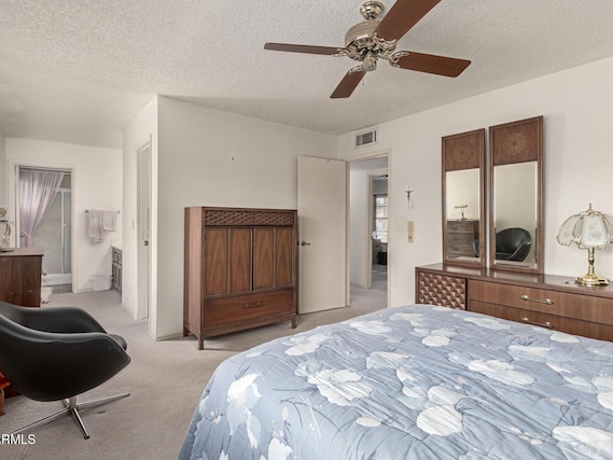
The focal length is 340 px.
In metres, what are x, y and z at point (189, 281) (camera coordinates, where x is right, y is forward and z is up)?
(-1.25, 3.58, -0.55)

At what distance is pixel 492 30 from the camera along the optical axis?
2.27 metres

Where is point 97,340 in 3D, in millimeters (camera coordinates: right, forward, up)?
(-1144, 1843, -607)

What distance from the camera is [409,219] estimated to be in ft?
13.1

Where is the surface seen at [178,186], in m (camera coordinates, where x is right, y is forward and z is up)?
(-1.37, 3.59, 0.46)

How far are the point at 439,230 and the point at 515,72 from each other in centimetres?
160

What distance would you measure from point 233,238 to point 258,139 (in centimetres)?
142

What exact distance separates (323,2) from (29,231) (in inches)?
254

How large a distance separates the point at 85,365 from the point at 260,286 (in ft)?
6.47

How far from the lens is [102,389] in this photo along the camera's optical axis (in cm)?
246

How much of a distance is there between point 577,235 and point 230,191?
330 centimetres

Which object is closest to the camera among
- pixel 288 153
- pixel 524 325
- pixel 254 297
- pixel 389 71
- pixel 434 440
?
pixel 434 440

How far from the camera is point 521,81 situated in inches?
121

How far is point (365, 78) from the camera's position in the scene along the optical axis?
2.98 metres

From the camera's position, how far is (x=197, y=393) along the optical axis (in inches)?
95.1

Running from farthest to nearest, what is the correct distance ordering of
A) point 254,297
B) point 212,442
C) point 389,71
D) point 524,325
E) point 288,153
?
point 288,153 > point 254,297 > point 389,71 > point 524,325 > point 212,442

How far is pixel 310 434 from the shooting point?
0.91m

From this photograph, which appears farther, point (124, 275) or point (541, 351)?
point (124, 275)

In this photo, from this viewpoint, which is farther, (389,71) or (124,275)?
(124,275)

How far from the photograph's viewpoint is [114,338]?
215cm

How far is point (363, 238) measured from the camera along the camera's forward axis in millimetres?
6603

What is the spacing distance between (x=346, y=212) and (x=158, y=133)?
8.73ft

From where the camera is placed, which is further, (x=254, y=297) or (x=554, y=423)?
(x=254, y=297)
